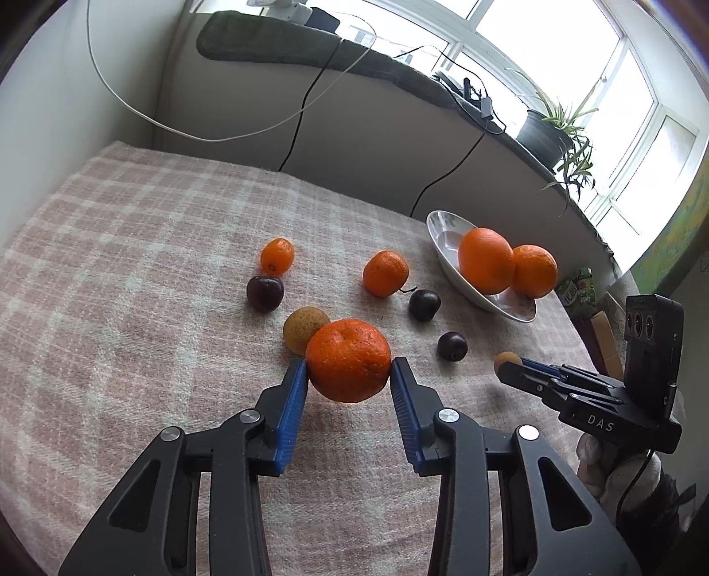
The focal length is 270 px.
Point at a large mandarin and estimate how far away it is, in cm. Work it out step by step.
Pixel: (348, 354)
Endpoints: (341, 319), (357, 402)
Span in the image = sqrt((357 - 341)**2 + (402 - 319)**2) = 85 px
Physical span ~ 3.9 cm
Depth = focal length * physical span / span in the image = 270 * 3.9 / 85 = 12.4 cm
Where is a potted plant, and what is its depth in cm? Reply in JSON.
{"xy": [553, 129], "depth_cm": 40.4}
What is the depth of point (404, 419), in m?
0.088
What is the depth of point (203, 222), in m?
0.194
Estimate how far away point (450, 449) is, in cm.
6.7
